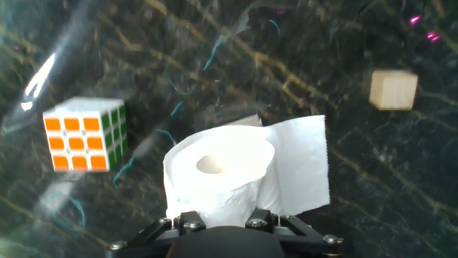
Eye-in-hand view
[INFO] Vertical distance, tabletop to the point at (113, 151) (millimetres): 38
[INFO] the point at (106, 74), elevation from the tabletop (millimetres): 0
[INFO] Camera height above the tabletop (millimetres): 317
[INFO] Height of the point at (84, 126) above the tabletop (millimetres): 53
